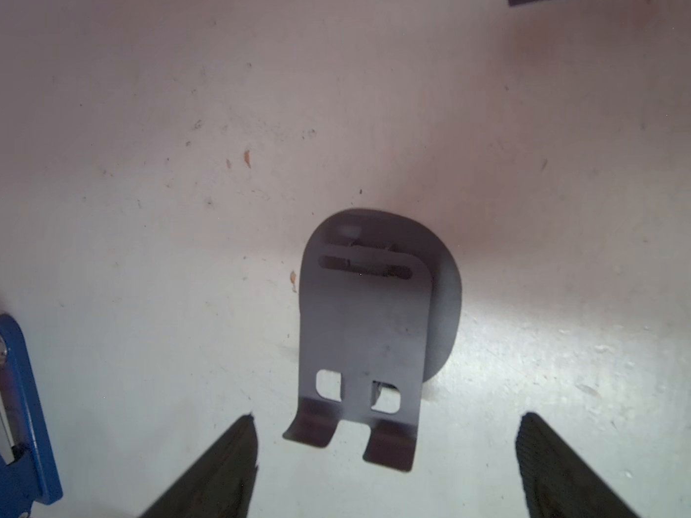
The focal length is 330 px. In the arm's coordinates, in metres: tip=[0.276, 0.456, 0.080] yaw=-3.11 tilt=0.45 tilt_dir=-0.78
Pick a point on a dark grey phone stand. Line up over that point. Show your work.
Dark grey phone stand: pixel (369, 329)
Where the gripper would land: (436, 339)
Error right in the picture ≈ -0.027 m
Error up in the picture ≈ 0.008 m
Picture right, in the arm's axes = (cos(yaw), sin(yaw)) = (cos(-3.11), sin(-3.11)) = (-1.000, -0.032)
Picture up, in the arm's axes = (-sin(yaw), cos(yaw)) = (0.032, -1.000)
Move = error right × picture right + error up × picture up = -0.027 × (-1.000, -0.032) + 0.008 × (0.032, -1.000) = (0.027, -0.007) m
Target = tip + move = (0.276, 0.456) + (0.027, -0.007) = (0.303, 0.449) m
Length of the move = √(0.027² + (-0.007)²) = 0.028 m
Lined up before moving (within 0.02 m)? 0.028 ≥ 0.02, so no
